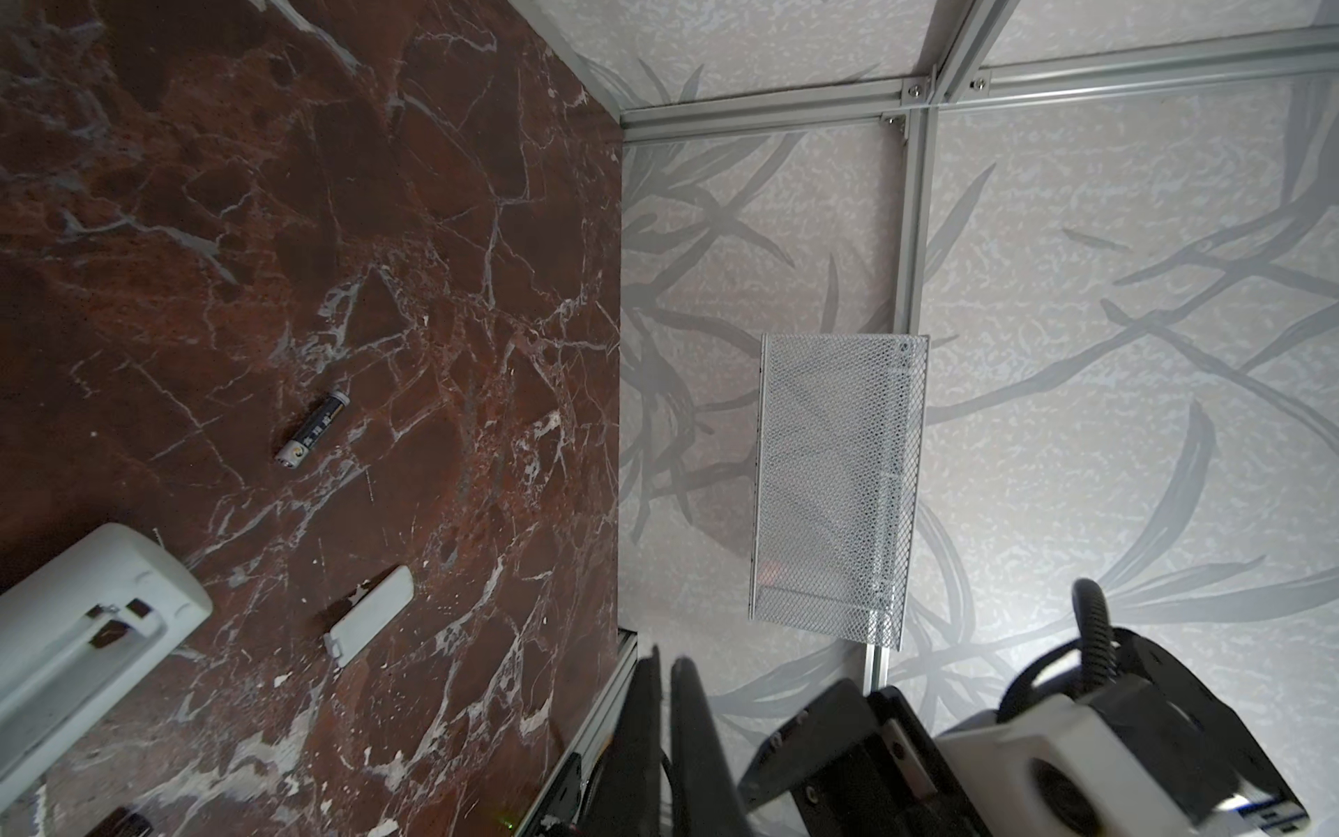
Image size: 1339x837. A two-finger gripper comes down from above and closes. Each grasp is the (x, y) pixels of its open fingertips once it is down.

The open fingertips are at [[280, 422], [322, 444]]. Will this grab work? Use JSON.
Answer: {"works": true}

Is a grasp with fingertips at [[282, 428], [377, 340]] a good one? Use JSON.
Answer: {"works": false, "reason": "slips"}

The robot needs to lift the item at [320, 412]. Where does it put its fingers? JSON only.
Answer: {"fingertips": [[284, 406], [328, 444]]}

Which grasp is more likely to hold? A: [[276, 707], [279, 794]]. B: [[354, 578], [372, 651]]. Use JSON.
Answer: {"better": "B", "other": "misses"}

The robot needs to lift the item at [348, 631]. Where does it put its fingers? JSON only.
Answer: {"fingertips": [[360, 576], [376, 645]]}

